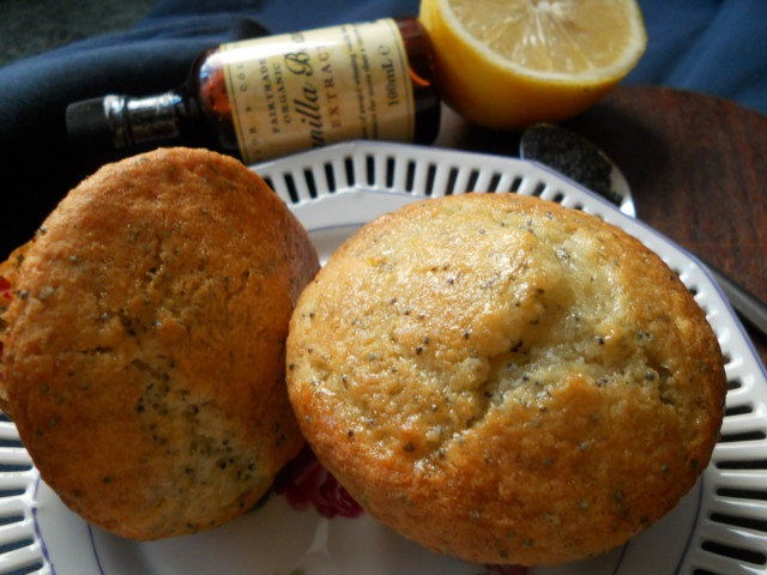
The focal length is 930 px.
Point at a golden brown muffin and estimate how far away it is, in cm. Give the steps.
Position in the image: (503, 377)
Endpoints: (291, 327), (716, 431)
Span in pixels = sqrt((716 - 291)**2 + (431 - 327)**2) = 438 px
Real span ~ 9.0 cm
Distance from the camera = focal length * real span / span in pixels = 930 * 9.0 / 438 = 19.1 cm
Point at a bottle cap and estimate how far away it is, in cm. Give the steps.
Position in the image: (94, 131)
Endpoints: (85, 100), (102, 163)
Span in pixels = sqrt((102 - 85)**2 + (163 - 100)**2) = 65 px
Real span ~ 1.9 cm
Distance from the camera = focal length * real span / span in pixels = 930 * 1.9 / 65 = 27.2 cm
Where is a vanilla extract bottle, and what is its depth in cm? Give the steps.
Position in the image: (278, 97)
Endpoints: (70, 129), (433, 72)
Span in pixels = sqrt((433 - 70)**2 + (129 - 72)**2) = 367 px
Real span ~ 11.1 cm
Distance from the camera = focal length * real span / span in pixels = 930 * 11.1 / 367 = 28.1 cm
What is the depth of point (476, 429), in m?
0.189
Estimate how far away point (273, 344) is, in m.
0.214
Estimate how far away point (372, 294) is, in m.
0.202
